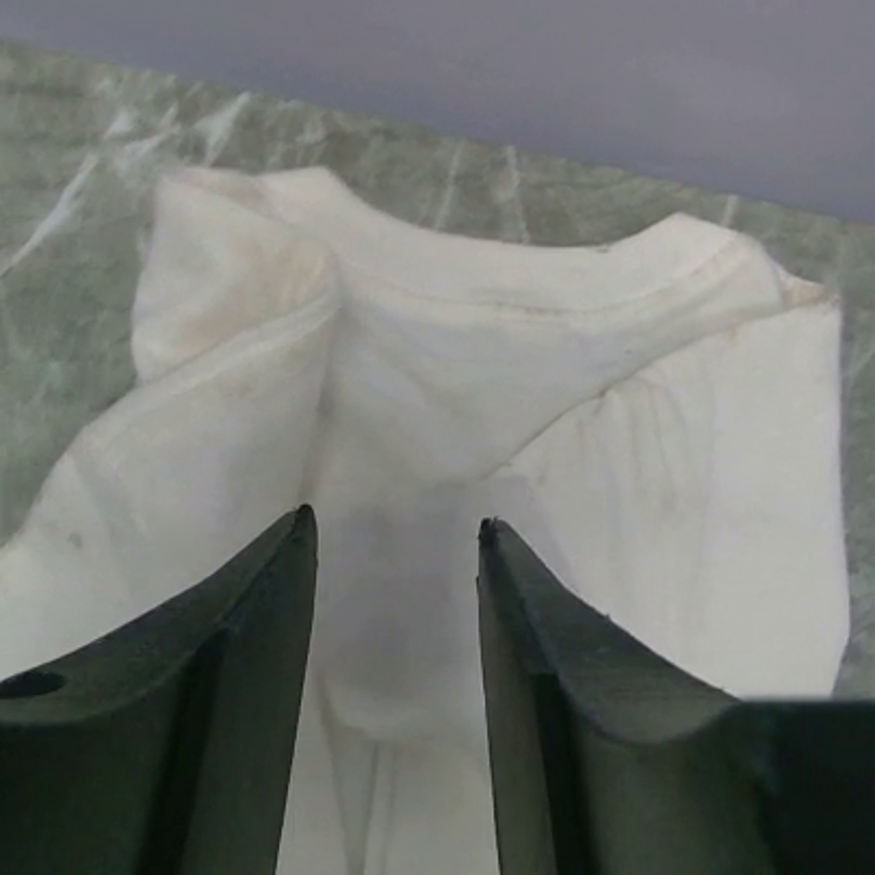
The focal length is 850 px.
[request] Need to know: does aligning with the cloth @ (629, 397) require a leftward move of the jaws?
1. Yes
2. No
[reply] 2. No
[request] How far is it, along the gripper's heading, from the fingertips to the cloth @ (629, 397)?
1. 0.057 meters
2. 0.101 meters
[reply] 2. 0.101 meters
